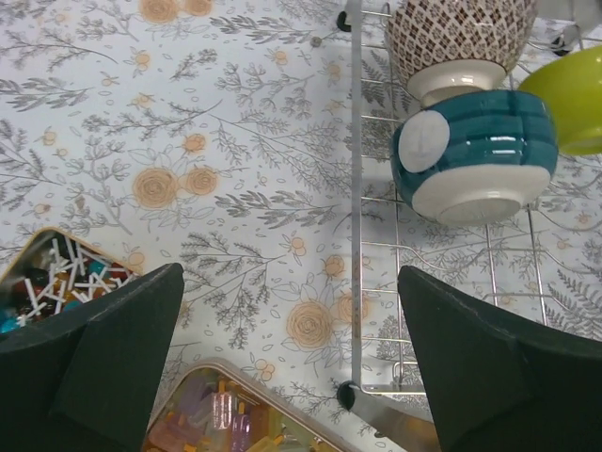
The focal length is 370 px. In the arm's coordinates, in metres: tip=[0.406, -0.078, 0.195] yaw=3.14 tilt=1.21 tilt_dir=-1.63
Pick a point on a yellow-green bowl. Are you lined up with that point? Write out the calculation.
Yellow-green bowl: pixel (567, 84)
Spot straight below the gripper: (263, 315)
Gap right in the picture ≈ 0.223 m
Gap up in the picture ≈ 0.166 m
Picture right, in the arm's axes = (cos(yaw), sin(yaw)) = (cos(3.14), sin(3.14)) = (-1.000, 0.002)
Picture up, in the arm's axes = (-sin(yaw), cos(yaw)) = (-0.002, -1.000)
Move = gap right × picture right + gap up × picture up = 0.223 × (-1.000, 0.002) + 0.166 × (-0.002, -1.000) = (-0.223, -0.166) m
New position = tip + move = (0.406, -0.078) + (-0.223, -0.166) = (0.183, -0.244) m
Length of the move = √((-0.223)² + (-0.166)²) = 0.278 m
Lined up (within 0.02 m)? 0.278 ≥ 0.02, so no
